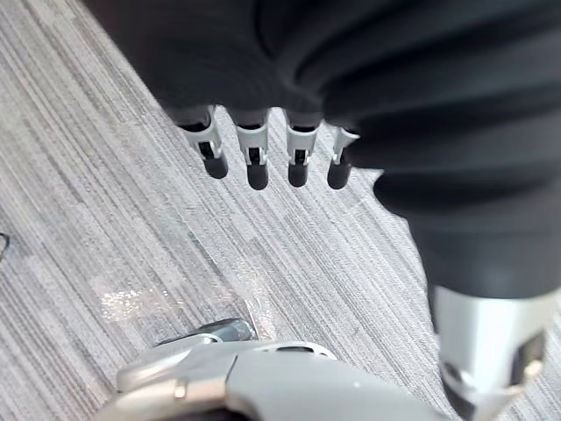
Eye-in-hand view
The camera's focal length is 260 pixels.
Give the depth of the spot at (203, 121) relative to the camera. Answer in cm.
12

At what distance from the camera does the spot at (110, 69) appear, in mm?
577

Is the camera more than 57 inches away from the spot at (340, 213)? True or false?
False

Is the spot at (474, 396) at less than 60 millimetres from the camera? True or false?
False

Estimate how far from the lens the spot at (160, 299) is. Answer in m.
0.54

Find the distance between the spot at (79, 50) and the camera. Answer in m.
0.57

